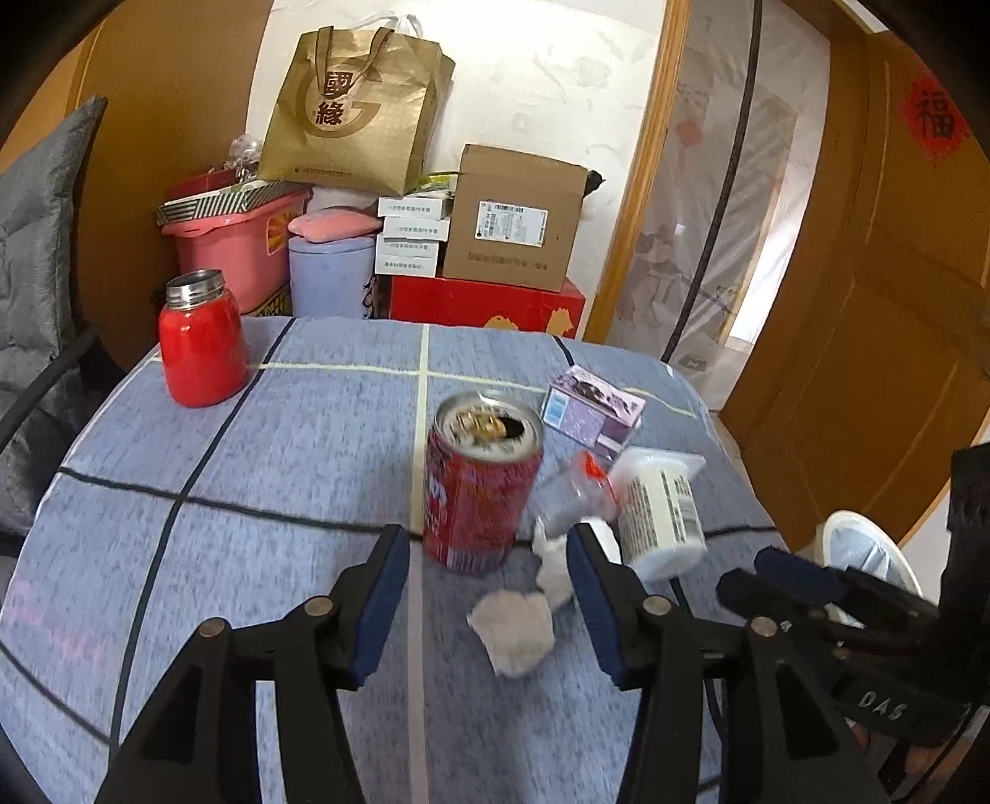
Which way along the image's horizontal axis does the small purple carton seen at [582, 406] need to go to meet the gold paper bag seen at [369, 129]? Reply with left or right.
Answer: left
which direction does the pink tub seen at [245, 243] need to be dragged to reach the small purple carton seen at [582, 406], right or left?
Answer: right
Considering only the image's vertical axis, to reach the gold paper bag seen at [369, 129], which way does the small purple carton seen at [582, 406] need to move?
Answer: up
